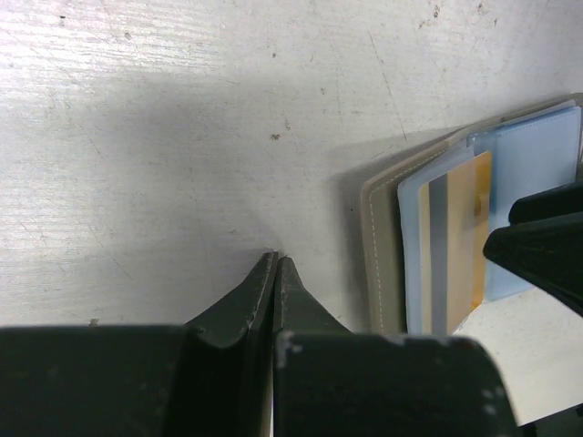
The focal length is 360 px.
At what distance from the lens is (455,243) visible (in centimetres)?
15.7

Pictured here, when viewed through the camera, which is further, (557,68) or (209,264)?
(557,68)

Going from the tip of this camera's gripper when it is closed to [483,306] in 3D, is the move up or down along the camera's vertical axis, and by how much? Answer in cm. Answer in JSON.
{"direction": "down", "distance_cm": 3.4}

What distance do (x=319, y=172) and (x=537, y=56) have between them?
0.417 feet

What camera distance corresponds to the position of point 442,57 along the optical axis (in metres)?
0.15

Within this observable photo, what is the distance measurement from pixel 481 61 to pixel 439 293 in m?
0.11

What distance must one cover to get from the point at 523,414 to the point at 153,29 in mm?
350

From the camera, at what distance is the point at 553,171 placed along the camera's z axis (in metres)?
0.18

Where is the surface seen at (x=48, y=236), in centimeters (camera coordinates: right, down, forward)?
(-8.0, 0.5, 11.8)

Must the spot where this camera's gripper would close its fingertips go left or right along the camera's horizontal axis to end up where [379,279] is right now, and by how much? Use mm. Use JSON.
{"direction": "right", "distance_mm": 40}

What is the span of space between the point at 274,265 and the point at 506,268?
93 millimetres

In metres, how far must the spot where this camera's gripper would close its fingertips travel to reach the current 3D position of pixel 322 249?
0.02

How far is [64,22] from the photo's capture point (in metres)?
0.10

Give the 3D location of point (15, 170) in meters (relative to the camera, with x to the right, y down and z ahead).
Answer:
(-0.084, -0.016, 0.109)

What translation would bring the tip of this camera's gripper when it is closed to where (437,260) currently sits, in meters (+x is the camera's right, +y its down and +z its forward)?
(0.067, -0.001, 0.001)

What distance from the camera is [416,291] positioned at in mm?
145

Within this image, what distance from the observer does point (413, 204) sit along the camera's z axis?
13.2 centimetres

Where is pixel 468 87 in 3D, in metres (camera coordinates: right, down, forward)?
(0.082, -0.062, 0.163)

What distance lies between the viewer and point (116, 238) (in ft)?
0.41

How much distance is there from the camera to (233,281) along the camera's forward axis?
5.83 inches

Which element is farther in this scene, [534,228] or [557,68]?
[557,68]

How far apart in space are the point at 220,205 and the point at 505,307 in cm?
19.4

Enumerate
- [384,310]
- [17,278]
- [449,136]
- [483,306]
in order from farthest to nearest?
[483,306], [449,136], [384,310], [17,278]

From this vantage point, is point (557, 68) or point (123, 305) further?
point (557, 68)

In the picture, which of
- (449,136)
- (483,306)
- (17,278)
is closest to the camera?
(17,278)

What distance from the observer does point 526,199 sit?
0.536 ft
